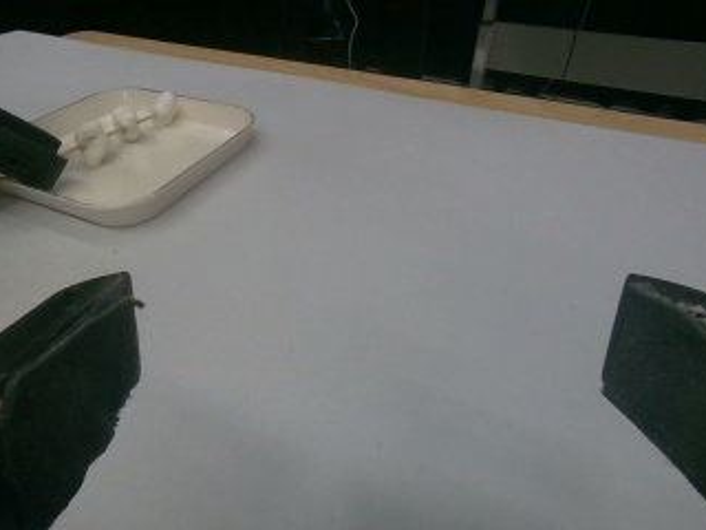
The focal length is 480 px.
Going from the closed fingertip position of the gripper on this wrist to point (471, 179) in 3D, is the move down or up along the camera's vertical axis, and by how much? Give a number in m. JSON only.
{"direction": "up", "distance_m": 0.062}

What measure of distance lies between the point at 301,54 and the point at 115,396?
6.142 feet

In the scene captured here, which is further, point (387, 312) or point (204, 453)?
point (387, 312)

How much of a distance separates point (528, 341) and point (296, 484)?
4.57 inches

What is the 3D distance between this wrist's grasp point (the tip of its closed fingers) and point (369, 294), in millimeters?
120

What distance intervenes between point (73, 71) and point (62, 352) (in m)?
0.522

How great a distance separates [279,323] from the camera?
215 mm

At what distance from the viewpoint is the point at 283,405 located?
0.602 ft

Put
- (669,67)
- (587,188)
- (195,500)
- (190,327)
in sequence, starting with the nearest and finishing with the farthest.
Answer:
(195,500)
(190,327)
(587,188)
(669,67)

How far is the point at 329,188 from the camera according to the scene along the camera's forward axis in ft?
0.999

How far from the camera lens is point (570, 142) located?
366 mm

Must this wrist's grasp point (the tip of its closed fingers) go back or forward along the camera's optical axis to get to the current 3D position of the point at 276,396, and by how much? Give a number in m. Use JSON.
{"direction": "forward", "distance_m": 0.073}

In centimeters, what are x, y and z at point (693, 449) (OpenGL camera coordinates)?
(5.0, -2.7, -7.3)

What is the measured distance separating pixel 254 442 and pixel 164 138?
10.46 inches

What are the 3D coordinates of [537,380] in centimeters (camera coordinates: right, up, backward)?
(7.3, -4.6, -19.7)

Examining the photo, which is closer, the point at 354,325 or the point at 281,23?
the point at 354,325

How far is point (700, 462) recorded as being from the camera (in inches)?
2.85

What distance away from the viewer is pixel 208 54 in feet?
1.895

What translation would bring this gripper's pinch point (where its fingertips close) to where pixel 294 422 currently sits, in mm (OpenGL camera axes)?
(-23, -52, -65)

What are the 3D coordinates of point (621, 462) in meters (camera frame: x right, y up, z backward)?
(0.093, -0.069, -0.172)

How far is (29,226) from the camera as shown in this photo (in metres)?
0.265

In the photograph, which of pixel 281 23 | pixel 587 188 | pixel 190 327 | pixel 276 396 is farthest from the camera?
pixel 281 23

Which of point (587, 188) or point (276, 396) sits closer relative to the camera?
point (276, 396)

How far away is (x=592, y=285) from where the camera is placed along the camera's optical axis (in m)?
0.242

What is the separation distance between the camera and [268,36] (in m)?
1.652

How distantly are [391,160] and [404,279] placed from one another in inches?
4.93

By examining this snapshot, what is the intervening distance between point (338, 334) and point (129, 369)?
0.139 m
